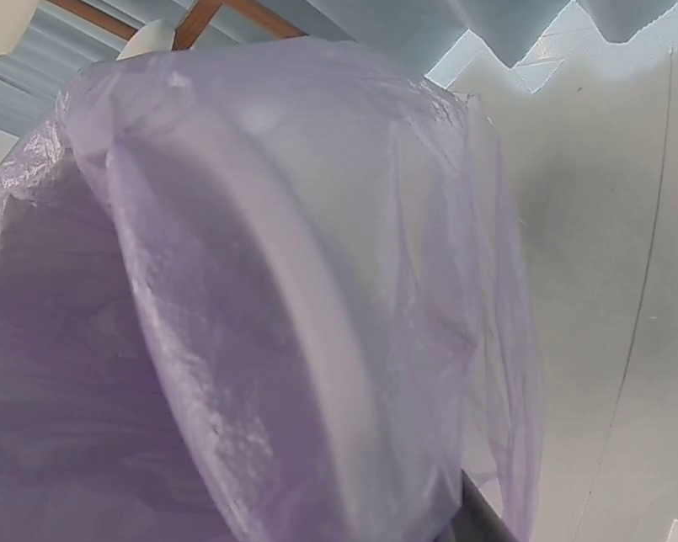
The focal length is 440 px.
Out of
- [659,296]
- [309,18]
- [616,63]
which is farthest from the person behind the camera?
[309,18]

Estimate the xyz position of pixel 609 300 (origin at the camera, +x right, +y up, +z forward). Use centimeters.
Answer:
(28.9, -3.4, 41.1)

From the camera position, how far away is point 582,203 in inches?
18.01

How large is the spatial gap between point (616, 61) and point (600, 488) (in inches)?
20.07

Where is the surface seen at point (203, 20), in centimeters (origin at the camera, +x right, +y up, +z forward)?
(-18.2, 31.7, 50.2)

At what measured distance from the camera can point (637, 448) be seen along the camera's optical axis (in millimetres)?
349

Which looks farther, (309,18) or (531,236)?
(309,18)

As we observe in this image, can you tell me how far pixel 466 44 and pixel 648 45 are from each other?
0.301 metres

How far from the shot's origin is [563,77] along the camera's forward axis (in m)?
0.503

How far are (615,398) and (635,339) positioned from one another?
0.212 feet

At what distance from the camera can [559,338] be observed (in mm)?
440

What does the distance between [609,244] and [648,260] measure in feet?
0.162

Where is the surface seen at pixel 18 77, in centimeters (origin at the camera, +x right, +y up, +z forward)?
(-118.8, 67.5, 131.7)

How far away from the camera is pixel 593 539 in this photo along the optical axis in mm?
349

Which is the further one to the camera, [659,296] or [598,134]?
[598,134]

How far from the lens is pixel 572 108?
484 millimetres

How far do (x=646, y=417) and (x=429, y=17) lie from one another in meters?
0.626

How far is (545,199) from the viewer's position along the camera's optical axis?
1.607ft

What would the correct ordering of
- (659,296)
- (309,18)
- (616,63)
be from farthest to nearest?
(309,18) > (616,63) > (659,296)

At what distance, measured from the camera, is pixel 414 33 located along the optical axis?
62.5 centimetres

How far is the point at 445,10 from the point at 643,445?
0.650 metres

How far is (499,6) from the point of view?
0.468 metres
